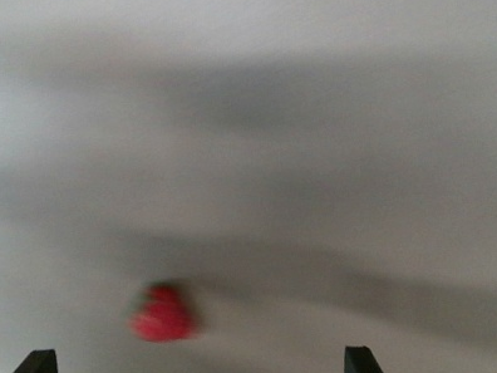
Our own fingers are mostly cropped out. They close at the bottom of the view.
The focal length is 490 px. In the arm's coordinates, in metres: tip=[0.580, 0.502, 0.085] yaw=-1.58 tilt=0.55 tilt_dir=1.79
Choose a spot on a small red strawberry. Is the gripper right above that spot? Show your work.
Small red strawberry: at (162, 318)
Spot straight below the gripper: (299, 267)
Error right in the picture ≈ -0.074 m
Error up in the picture ≈ -0.040 m
Picture right, in the arm's axes = (cos(yaw), sin(yaw)) = (cos(-1.58), sin(-1.58)) = (-0.009, -1.000)
Picture up, in the arm's axes = (-sin(yaw), cos(yaw)) = (1.000, -0.009)
Move = error right × picture right + error up × picture up = -0.074 × (-0.009, -1.000) + (-0.040) × (1.000, -0.009) = (-0.039, 0.074) m
Goal = tip + move = (0.580, 0.502) + (-0.039, 0.074) = (0.541, 0.576) m
Length of the move = √((-0.039)² + 0.074²) = 0.084 m
Lined up (within 0.02 m)? 0.084 ≥ 0.02, so no
